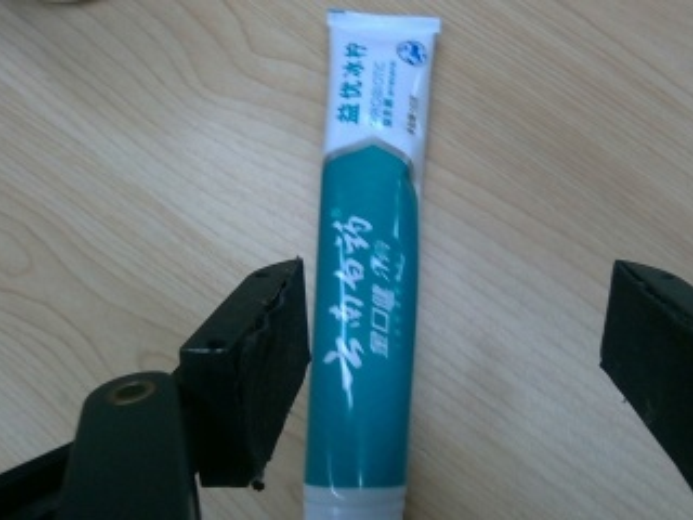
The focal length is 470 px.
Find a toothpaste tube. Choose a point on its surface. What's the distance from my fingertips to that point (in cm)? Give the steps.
Where the fingertips would meet: at (452, 287), depth ≈ 11.2 cm
Toothpaste tube: at (382, 46), depth ≈ 18.1 cm
Ahead = object depth - fingertip depth = 18.1 - 11.2 = 6.9 cm
Right of the fingertips ≈ -2.1 cm
Down from the fingertips ≈ -8.9 cm
Total distance = √(ahead² + right² + down²) = √(6.9² + (-2.1)² + (-8.9)²) = 11.5 cm
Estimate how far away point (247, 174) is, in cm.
17.9
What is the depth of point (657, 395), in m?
0.081
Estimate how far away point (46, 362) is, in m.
0.156
